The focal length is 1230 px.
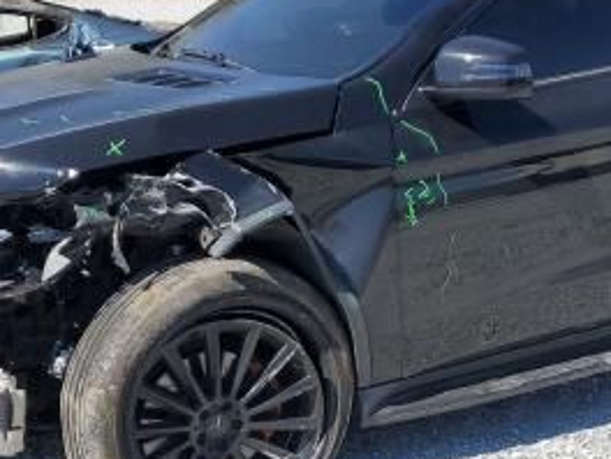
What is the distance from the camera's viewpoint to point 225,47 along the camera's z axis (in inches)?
175

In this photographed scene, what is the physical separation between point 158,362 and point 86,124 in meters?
0.72

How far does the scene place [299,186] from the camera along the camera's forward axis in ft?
12.0

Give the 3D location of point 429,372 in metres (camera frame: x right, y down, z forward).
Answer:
(0.40, 0.46, 3.92)

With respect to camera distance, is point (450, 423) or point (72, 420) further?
point (450, 423)

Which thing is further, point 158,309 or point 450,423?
point 450,423

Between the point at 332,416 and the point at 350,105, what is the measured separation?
96 cm

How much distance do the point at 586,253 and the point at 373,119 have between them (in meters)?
0.92

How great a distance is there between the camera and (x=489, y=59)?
367 centimetres

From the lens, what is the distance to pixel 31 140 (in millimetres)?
3526

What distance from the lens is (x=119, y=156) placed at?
354cm

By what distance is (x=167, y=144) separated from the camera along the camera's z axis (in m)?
3.58

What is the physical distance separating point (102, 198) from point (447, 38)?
1.18 metres

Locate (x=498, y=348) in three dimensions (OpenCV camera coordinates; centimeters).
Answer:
(64, 39, 402)

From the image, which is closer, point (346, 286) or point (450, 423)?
point (346, 286)

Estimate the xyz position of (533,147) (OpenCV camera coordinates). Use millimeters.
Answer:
(732, -263, 3912)

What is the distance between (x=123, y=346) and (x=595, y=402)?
79.4 inches

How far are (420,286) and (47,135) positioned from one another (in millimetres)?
1208

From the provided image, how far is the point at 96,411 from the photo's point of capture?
342 centimetres

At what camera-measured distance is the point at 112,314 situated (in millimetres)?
3509

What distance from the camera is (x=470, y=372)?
3.99m
